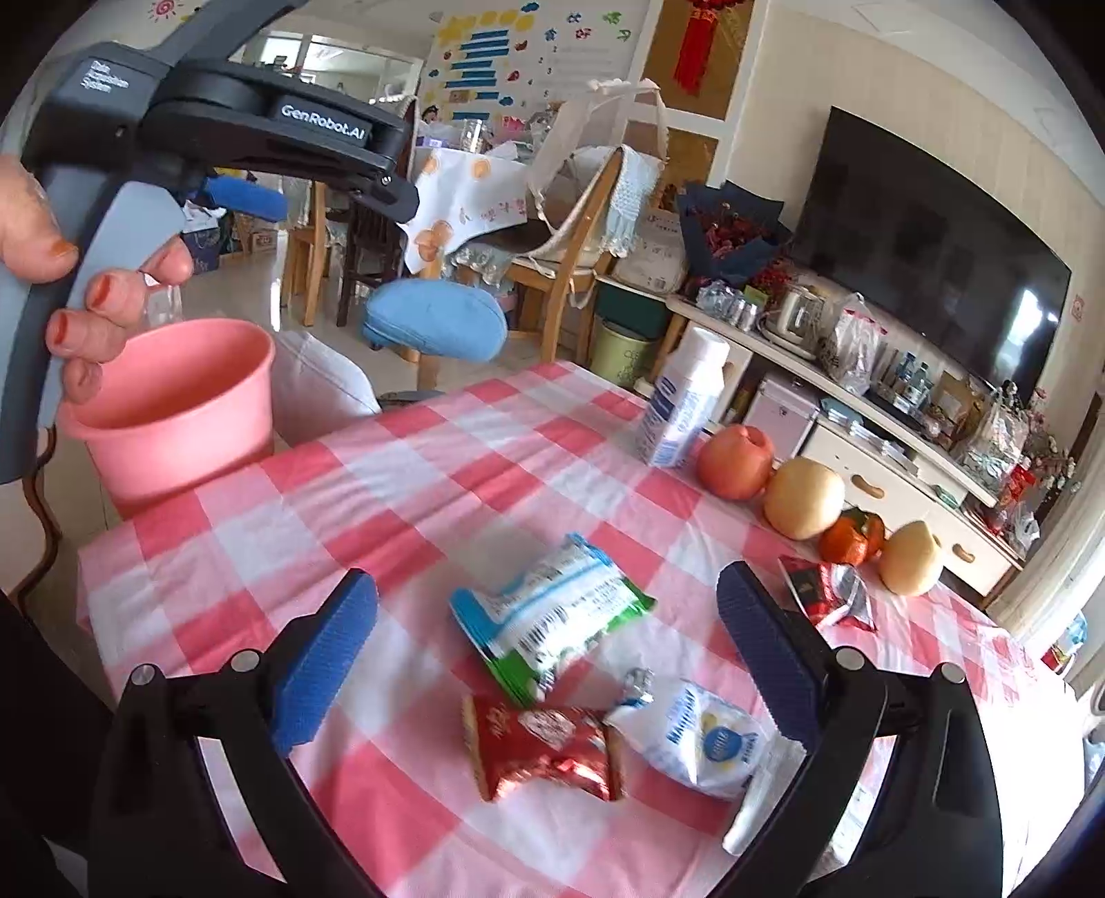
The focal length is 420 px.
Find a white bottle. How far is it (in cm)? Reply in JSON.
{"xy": [688, 385], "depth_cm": 35.8}
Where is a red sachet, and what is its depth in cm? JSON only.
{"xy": [516, 747], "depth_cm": 14.5}
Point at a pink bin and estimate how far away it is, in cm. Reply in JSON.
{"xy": [216, 407], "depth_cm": 23.1}
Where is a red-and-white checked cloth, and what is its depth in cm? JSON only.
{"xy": [443, 494], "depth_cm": 30.2}
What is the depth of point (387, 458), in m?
0.317
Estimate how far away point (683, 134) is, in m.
1.314
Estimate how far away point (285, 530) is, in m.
0.231
